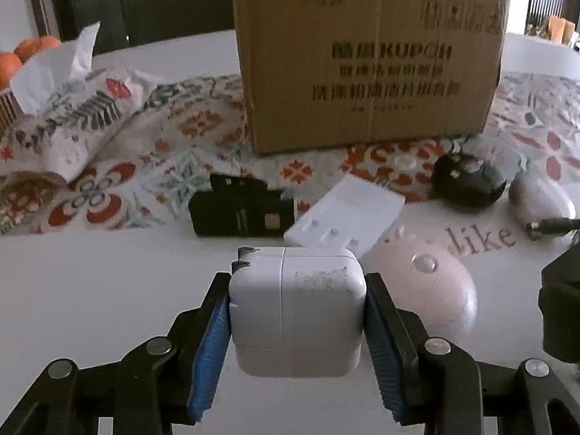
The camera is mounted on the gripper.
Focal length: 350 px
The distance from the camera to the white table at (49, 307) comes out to 18.2 centimeters.
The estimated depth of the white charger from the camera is 10.0 centimeters.
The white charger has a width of 4.1 centimeters.
